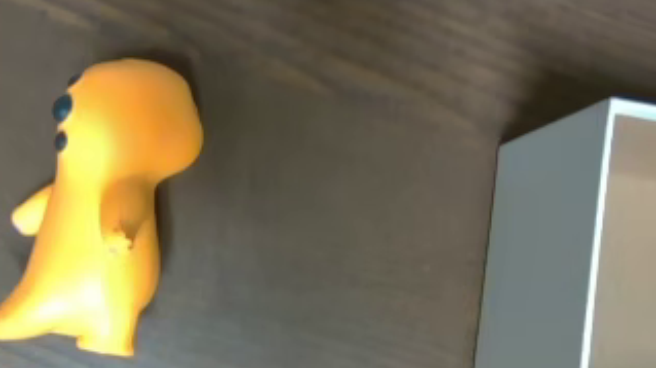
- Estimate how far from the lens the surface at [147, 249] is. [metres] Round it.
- around 0.29 metres
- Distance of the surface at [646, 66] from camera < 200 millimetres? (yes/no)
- no
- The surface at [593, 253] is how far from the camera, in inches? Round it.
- around 12 inches
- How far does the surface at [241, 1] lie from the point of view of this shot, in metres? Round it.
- around 0.37 metres
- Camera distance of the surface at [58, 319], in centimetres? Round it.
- around 28 centimetres
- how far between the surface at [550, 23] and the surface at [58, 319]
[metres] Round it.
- around 0.32 metres
